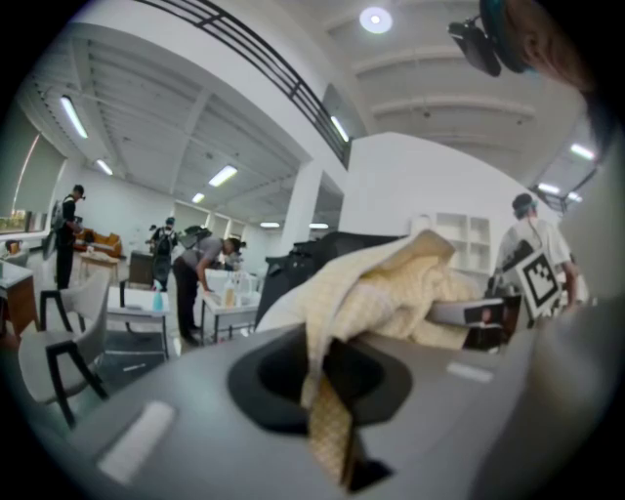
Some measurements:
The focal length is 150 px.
the point at (317, 181) depth - 1.9 m
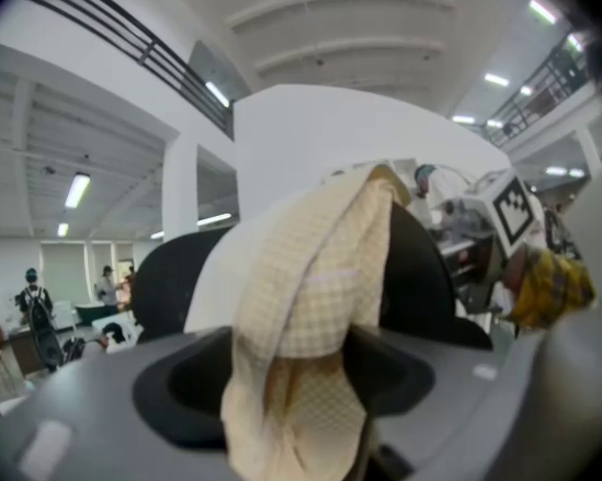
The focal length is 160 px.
the point at (224, 209) depth - 4.1 m
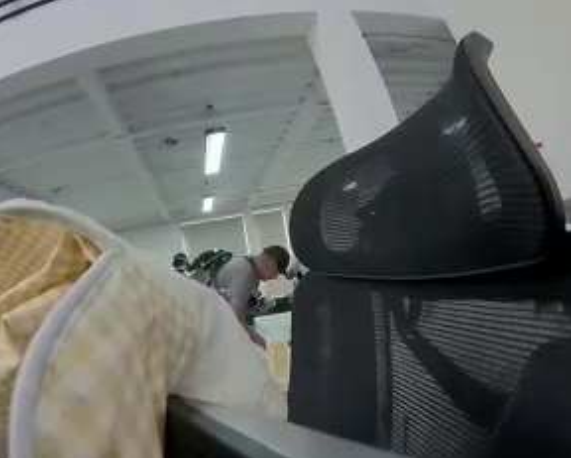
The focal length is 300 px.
the point at (393, 280) depth - 0.3 m
